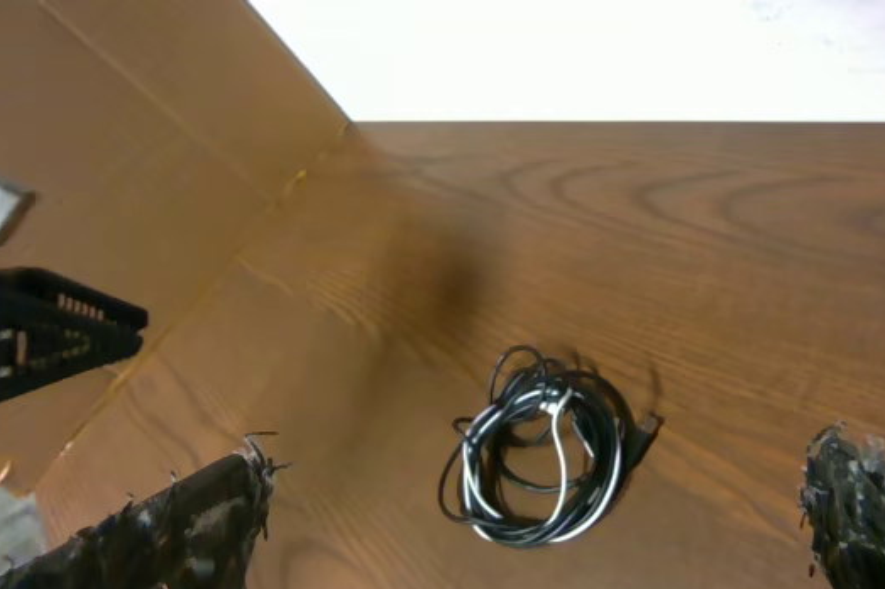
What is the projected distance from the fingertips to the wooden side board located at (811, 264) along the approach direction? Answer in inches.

12.5

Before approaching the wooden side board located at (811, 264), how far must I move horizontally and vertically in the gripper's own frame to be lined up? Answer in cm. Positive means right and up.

[21.9, -7.5]

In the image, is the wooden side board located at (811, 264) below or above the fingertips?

above

